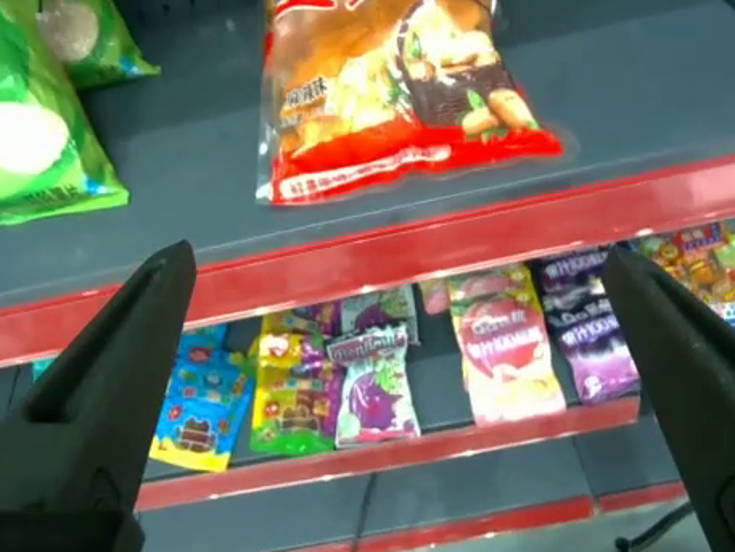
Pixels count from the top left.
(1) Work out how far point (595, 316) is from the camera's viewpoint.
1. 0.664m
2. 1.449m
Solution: 1
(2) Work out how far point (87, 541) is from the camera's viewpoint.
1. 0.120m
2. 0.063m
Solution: 2
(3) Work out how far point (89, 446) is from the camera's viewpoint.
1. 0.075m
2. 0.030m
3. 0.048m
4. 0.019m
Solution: 1
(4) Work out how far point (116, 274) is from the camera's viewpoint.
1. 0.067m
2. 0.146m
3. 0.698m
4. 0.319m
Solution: 4
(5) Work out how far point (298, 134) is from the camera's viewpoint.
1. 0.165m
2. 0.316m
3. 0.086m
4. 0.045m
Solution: 2
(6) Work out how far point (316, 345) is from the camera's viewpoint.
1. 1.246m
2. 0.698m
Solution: 2
